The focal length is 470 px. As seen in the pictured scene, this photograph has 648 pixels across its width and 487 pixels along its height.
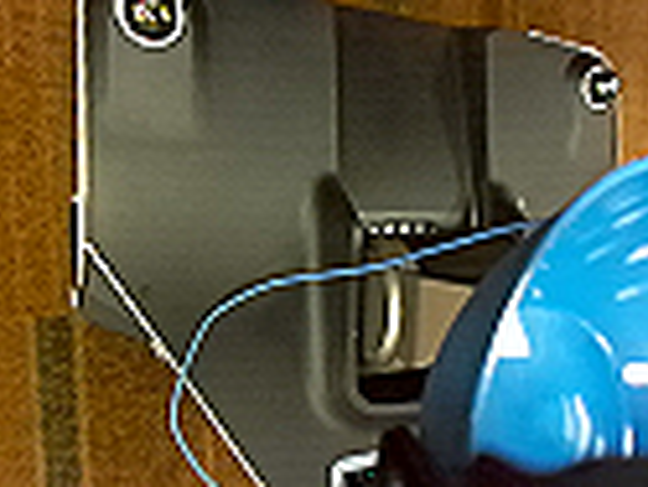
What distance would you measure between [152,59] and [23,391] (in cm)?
50.8

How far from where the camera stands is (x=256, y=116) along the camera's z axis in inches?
17.34

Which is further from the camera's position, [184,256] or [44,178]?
[44,178]

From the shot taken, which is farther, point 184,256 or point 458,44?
point 458,44

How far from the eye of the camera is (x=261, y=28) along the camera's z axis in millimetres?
445

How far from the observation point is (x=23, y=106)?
61.5cm

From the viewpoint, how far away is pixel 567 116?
1.935ft

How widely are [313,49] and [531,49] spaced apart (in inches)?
11.28

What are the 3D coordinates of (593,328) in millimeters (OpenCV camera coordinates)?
(113, 36, 195)

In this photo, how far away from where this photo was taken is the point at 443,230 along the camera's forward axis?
20.70 inches

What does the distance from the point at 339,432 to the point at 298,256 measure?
0.167 metres

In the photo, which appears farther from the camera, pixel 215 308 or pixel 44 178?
pixel 44 178

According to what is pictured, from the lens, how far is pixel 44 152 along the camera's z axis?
628 millimetres

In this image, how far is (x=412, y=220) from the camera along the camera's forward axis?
509 millimetres

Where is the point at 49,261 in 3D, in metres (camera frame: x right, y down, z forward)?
(-0.372, 0.025, 0.643)

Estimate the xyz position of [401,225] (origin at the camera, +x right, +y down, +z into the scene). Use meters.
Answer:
(0.083, -0.019, 0.501)

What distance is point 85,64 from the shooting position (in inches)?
15.38

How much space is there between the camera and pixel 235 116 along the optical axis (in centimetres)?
43.5

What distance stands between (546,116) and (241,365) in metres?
0.468

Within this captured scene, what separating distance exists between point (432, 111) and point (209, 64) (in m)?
0.262

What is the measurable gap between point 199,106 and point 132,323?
201mm
